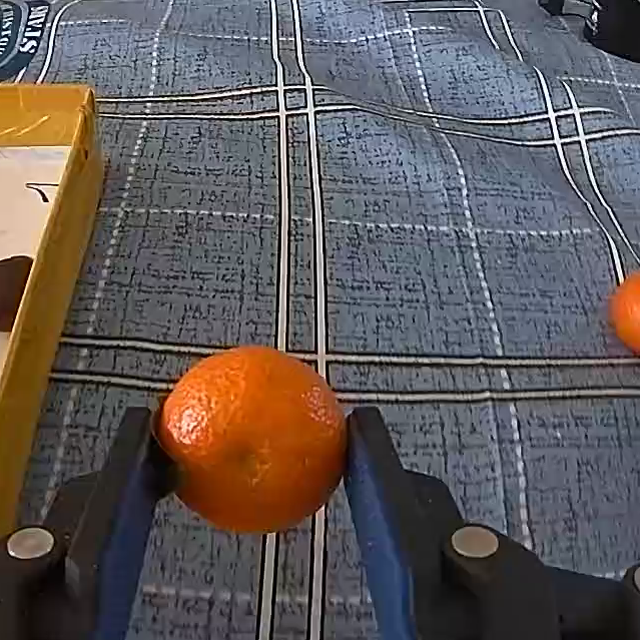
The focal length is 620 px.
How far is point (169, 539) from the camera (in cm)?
17.4
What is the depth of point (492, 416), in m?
0.203
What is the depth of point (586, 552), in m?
0.167
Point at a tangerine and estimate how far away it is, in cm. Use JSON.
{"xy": [252, 428], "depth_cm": 10.6}
